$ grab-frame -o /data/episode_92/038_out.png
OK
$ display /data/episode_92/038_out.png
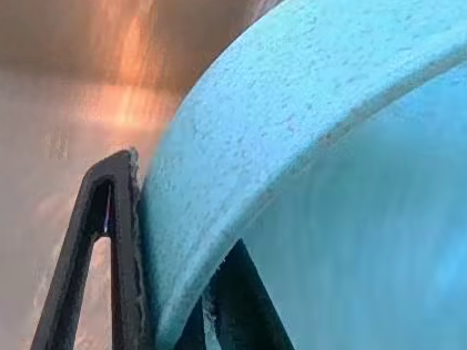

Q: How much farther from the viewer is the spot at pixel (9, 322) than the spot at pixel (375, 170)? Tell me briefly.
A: Roughly 34 cm.
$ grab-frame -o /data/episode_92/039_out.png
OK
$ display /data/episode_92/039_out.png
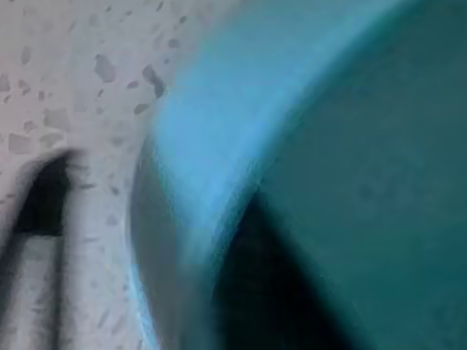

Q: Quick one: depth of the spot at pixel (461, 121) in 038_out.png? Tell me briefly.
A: Approximately 16 cm.
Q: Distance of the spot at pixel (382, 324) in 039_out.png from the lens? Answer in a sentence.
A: I'd estimate 17 cm.
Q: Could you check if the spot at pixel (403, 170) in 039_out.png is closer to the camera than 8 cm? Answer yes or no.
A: no
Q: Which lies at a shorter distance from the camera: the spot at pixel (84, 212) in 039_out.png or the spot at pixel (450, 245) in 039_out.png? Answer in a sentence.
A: The spot at pixel (84, 212) in 039_out.png sits closer.
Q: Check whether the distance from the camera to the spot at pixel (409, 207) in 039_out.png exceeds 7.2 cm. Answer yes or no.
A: yes
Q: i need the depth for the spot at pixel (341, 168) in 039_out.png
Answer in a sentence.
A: It's 16 cm away.
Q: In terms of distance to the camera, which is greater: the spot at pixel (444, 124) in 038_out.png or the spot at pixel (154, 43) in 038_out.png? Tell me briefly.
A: The spot at pixel (154, 43) in 038_out.png, I'd say.
